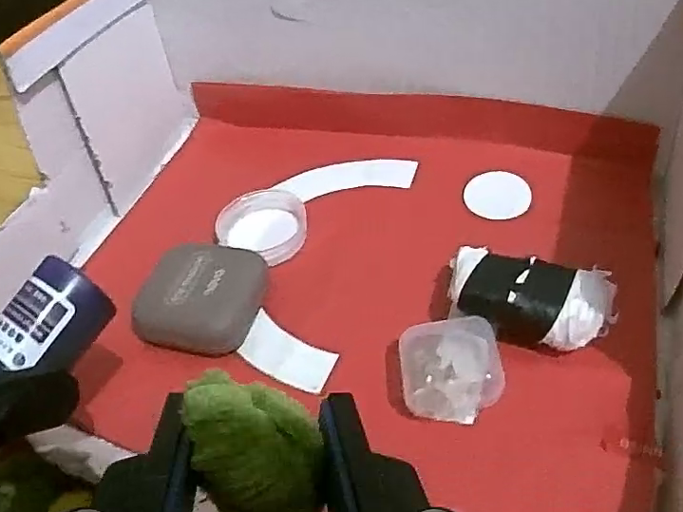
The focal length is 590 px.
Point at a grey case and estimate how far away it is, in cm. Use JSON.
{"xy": [199, 301], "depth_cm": 22.3}
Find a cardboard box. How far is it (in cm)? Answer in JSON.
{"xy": [616, 44], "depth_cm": 20.8}
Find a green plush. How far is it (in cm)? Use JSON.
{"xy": [256, 446], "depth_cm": 9.9}
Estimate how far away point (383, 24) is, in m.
0.26
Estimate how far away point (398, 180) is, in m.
0.28
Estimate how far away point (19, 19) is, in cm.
133.8
